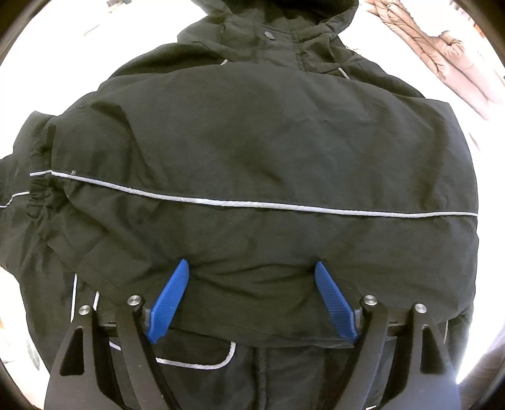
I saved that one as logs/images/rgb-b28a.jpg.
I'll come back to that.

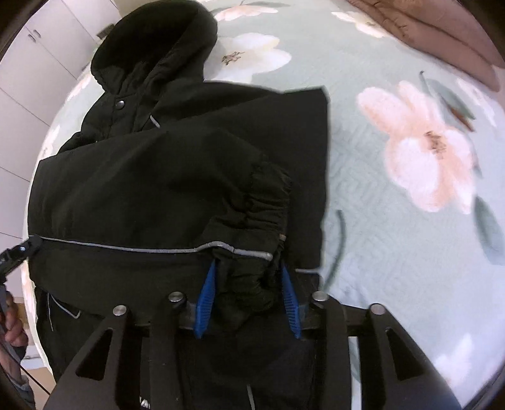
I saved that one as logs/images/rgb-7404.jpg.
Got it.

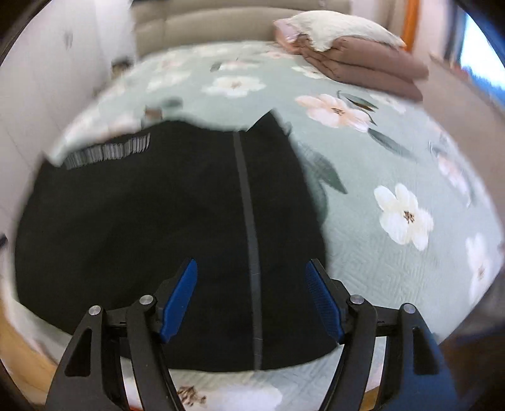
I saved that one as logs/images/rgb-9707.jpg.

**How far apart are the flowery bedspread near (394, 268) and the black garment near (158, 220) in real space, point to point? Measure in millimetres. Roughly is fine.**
around 340 mm

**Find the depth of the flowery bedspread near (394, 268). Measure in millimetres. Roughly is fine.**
around 220 mm

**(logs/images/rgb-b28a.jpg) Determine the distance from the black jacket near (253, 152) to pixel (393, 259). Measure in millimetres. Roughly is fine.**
around 122 mm

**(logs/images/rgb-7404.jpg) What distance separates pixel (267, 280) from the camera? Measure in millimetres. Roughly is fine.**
around 120 mm

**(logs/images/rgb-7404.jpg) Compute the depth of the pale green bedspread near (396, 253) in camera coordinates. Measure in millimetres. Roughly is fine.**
around 145 mm

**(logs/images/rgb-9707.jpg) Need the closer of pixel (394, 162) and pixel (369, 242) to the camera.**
pixel (369, 242)

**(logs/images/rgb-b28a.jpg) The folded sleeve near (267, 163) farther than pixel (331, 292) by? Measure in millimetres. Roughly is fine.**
around 30 mm

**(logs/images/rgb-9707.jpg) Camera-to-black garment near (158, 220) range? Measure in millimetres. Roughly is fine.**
around 228 mm

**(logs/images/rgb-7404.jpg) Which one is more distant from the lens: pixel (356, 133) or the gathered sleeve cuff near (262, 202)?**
pixel (356, 133)

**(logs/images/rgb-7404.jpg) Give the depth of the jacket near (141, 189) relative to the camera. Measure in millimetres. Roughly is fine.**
around 139 mm

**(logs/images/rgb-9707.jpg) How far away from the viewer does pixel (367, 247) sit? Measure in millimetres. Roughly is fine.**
around 241 mm

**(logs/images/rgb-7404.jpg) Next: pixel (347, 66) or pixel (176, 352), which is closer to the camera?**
pixel (176, 352)

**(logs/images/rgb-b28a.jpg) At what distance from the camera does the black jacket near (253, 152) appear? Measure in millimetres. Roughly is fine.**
around 115 mm

